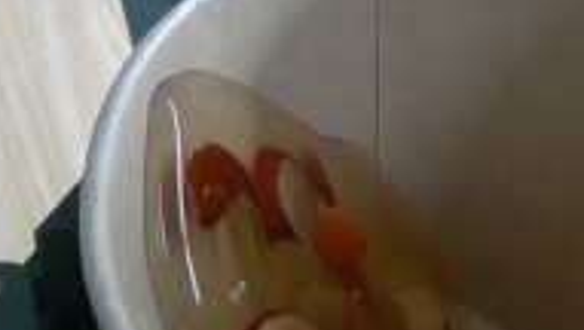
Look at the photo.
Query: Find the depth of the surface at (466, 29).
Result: 10.6 cm
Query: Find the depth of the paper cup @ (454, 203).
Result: 13.1 cm
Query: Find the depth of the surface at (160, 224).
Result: 8.8 cm
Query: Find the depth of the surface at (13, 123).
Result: 39.6 cm
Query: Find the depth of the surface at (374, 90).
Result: 11.7 cm
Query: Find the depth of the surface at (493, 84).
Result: 11.1 cm
